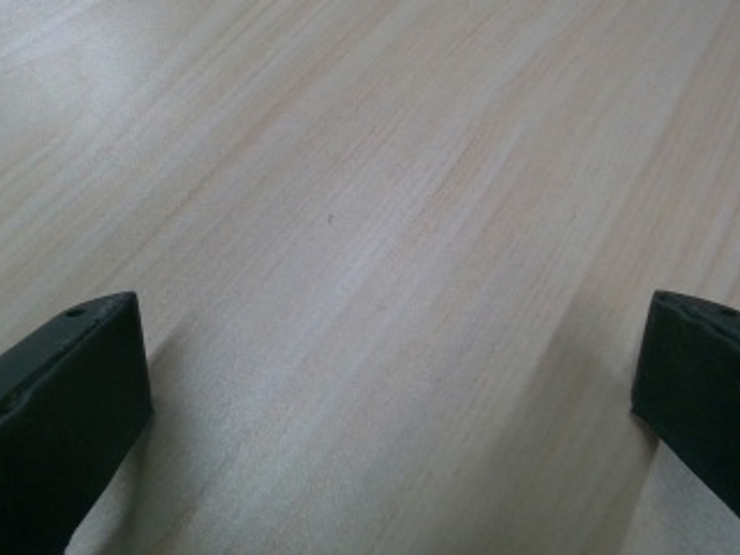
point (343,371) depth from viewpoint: 10.0 cm
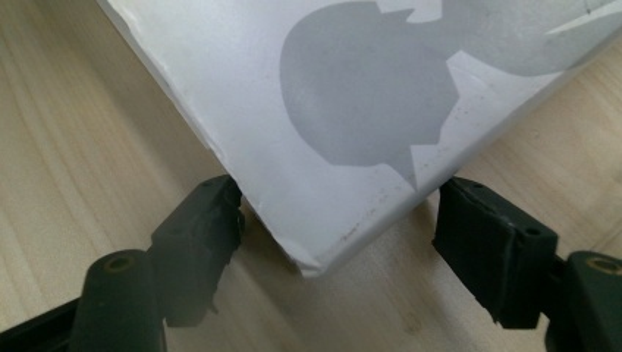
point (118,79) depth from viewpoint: 12.3 cm
